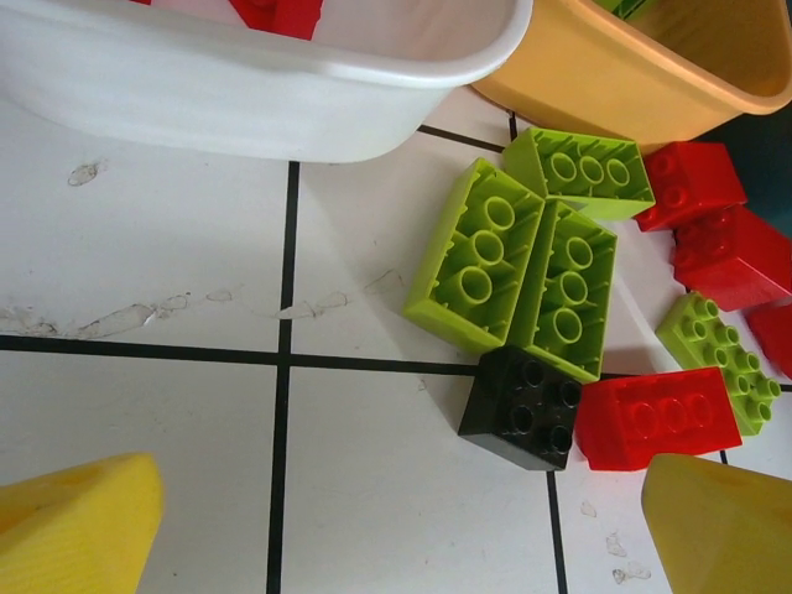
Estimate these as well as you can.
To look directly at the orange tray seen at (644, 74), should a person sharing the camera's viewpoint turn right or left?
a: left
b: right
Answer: b
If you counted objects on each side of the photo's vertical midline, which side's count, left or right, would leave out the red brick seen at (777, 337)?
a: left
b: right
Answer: a
